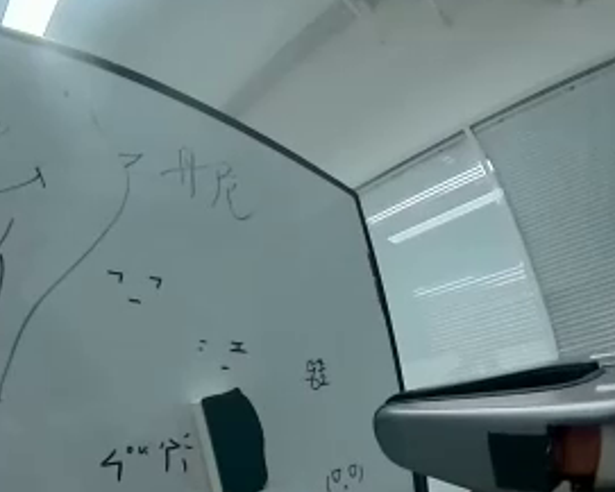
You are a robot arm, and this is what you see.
distance camera point (223,166)
Measure in centimeters. Just the number.
Answer: 52
Point (223,166) to point (361,62), how far in centimeters? Just the number.
Answer: 224
Please report the distance between the lens and point (361,62). Measure in centimeters. Just the number.
Answer: 238
